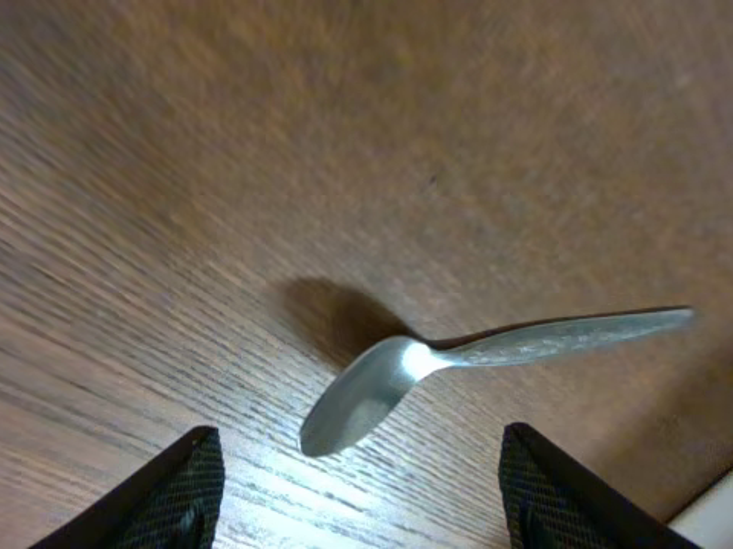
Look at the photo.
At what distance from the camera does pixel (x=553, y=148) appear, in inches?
4.8 inches.
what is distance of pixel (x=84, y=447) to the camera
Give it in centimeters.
12.5 centimeters.
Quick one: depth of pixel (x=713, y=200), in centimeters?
14.3 centimeters.
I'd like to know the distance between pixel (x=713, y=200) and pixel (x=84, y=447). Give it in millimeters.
185 millimeters.
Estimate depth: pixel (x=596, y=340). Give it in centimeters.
15.3 centimeters.
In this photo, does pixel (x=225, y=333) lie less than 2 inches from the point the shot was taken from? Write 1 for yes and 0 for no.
0
